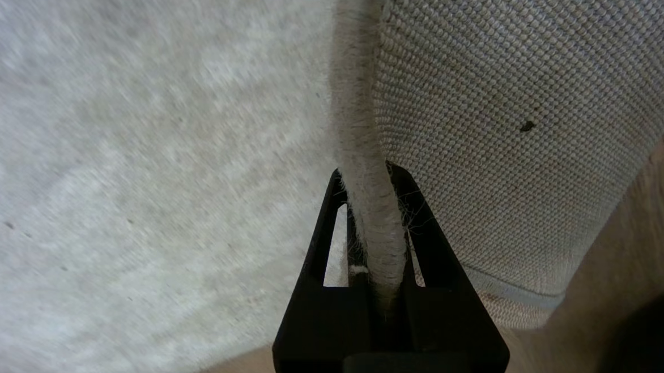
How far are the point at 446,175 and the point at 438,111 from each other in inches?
1.26

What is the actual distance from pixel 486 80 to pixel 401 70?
3.7cm

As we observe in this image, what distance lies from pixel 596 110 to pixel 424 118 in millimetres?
77

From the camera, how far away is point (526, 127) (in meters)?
0.16

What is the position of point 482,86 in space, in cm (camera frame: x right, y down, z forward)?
(6.1, -4.0, 14.8)

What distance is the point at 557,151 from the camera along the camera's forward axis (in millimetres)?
166

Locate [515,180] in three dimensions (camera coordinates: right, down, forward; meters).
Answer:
(0.089, -0.003, 0.175)

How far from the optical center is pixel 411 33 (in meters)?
0.13

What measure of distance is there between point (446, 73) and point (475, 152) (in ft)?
0.14

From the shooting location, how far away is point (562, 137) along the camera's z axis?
0.533ft

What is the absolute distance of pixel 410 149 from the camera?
0.16 metres

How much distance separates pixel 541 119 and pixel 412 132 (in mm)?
59

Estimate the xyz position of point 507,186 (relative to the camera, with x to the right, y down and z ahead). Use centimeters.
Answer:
(8.5, 0.0, 17.6)

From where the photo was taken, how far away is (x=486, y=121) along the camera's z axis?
0.516 ft

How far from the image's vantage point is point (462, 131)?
159 millimetres

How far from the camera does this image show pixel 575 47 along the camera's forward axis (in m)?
0.14

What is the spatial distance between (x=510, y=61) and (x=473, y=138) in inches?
1.37

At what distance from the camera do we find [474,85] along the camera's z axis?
14.7 cm
